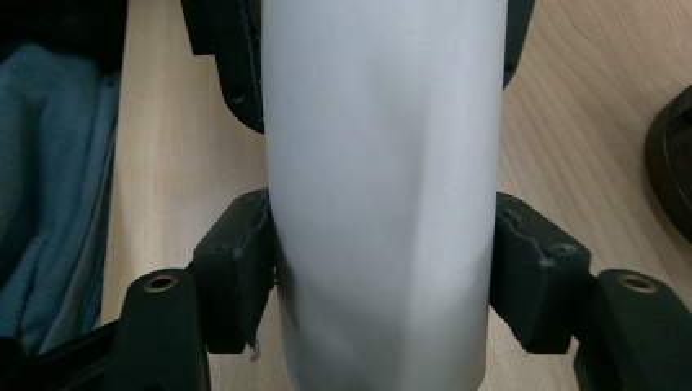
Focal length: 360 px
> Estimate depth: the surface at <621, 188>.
15.1cm.
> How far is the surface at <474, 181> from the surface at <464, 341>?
3.3cm.
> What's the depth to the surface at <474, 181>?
6.7cm.
